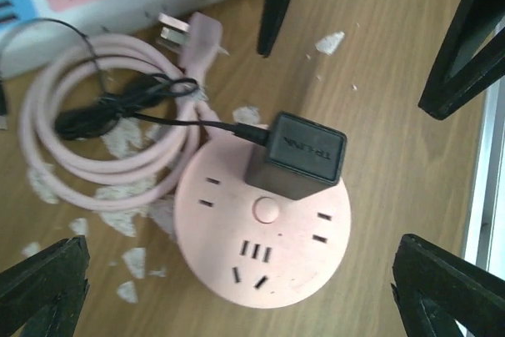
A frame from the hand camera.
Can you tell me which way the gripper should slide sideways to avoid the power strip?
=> right
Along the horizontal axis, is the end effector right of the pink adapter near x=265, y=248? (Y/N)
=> N
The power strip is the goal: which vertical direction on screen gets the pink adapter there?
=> up
